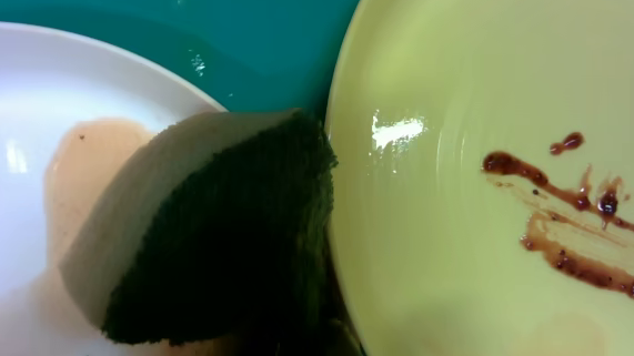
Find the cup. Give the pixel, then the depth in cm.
I don't see the cup anywhere in the frame.
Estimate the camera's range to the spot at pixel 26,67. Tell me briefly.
9.6cm from the camera.
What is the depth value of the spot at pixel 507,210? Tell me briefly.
11.2cm from the camera.
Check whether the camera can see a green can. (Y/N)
N
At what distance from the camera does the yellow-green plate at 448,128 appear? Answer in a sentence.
I'd estimate 11.1cm.
